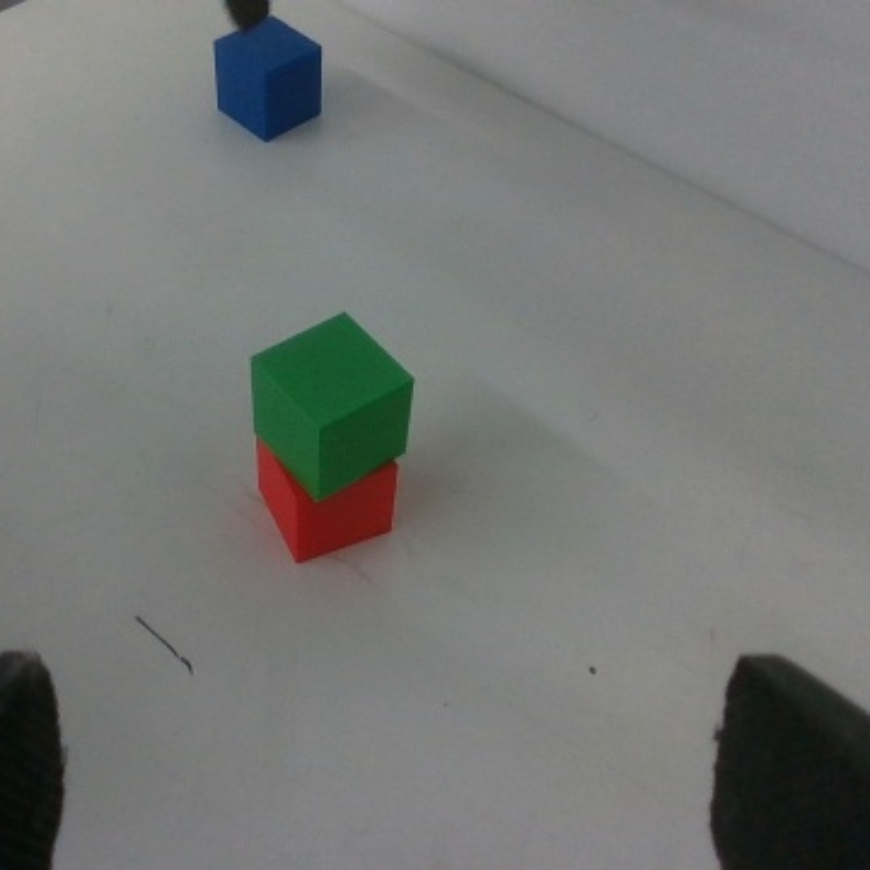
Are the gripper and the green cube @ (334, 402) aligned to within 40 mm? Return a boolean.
False
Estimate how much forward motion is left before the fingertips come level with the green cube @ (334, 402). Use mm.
320 mm.
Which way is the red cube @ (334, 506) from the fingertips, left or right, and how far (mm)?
Left by 9 mm.
